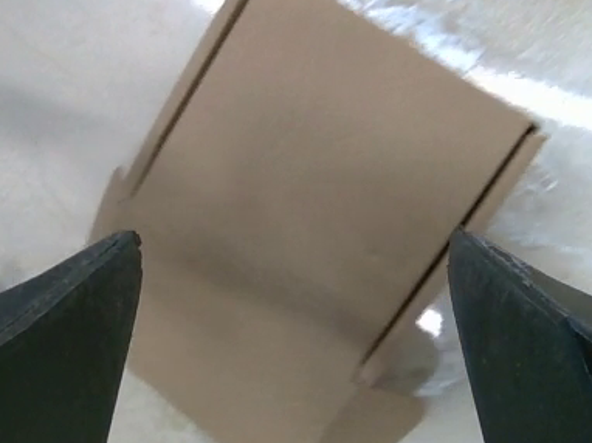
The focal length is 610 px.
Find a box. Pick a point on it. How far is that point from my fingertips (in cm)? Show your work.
Where the fingertips would meet: at (291, 242), depth ≈ 14.9 cm
Box: at (310, 166), depth ≈ 20.4 cm
Ahead = object depth - fingertip depth = 20.4 - 14.9 = 5.5 cm
Right of the fingertips ≈ 0.6 cm
Down from the fingertips ≈ -1.9 cm
Total distance = √(ahead² + right² + down²) = √(5.5² + 0.6² + (-1.9)²) = 5.8 cm
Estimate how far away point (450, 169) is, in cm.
19.2
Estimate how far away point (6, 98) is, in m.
0.313
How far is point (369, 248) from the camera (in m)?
0.200
